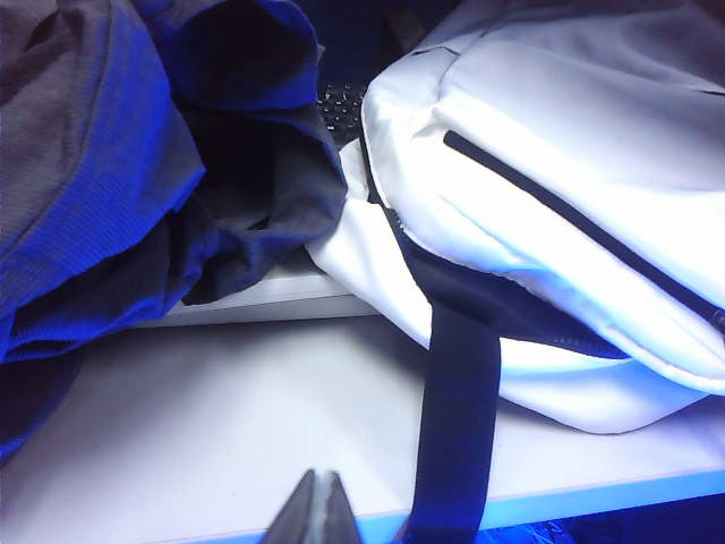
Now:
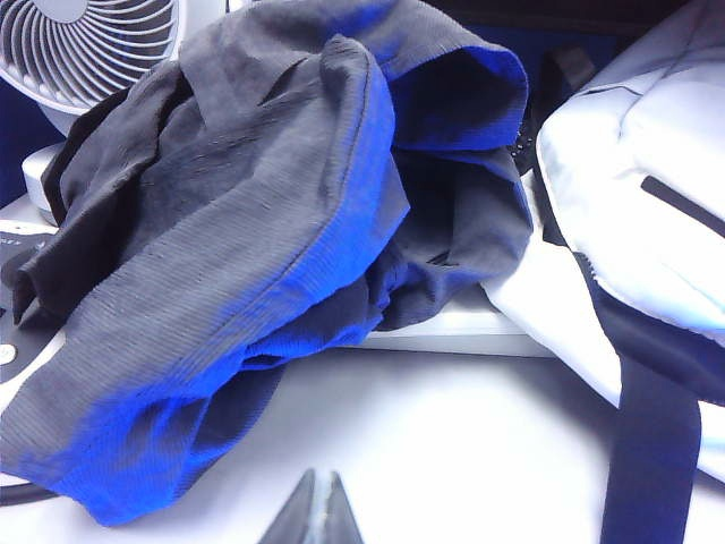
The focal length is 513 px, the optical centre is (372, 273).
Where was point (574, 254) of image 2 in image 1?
[385, 210]
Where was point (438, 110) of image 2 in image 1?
[239, 67]
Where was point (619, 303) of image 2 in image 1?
[427, 253]
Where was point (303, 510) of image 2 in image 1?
on the gripper
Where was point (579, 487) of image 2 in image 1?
[404, 433]
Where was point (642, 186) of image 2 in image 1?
[445, 141]
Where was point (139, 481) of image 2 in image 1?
out of view
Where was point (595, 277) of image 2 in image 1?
[404, 230]
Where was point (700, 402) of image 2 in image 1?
[502, 339]
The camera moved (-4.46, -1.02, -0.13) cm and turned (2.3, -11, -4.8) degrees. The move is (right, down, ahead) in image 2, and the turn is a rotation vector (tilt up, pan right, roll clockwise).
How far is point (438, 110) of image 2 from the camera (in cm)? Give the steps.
In image 1: (239, 67)
Lens distortion: small
With the camera's turn undone = (239, 67) rotated by (-2.3, 11, 4.8) degrees = (357, 90)
Parallax in x = 357 - 438 = -81 px
Pixels from centre = 357 - 372 = -15 px
Depth = (focal length * move right - pixels from centre * move ahead) / parallax = (513 * (-4.46) - (-15) * (-0.13)) / (-81) = (-2287.98 - 1.95) / (-81) = -2289.93 / (-81) = 28.3 cm
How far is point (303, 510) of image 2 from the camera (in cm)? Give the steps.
In image 1: it moves with the camera, so can't triangulate
Depth by eye ≈ 8.4 cm
